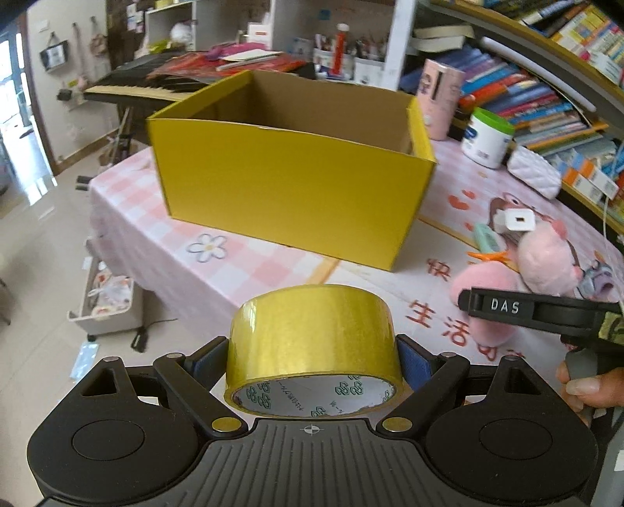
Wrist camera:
Using depth, how far is pixel (515,226) from pixel (436,42) (cm)?
=> 50.6 cm
Using depth, how far is pixel (461,193) from pixel (473,237) (cm)?
=> 10.6 cm
Using depth, how far is pixel (488,162) from pixel (333,129) (cm)?
=> 33.4 cm
How far is pixel (461,193) from me, looking through this camera (cm)?
=> 40.2 cm
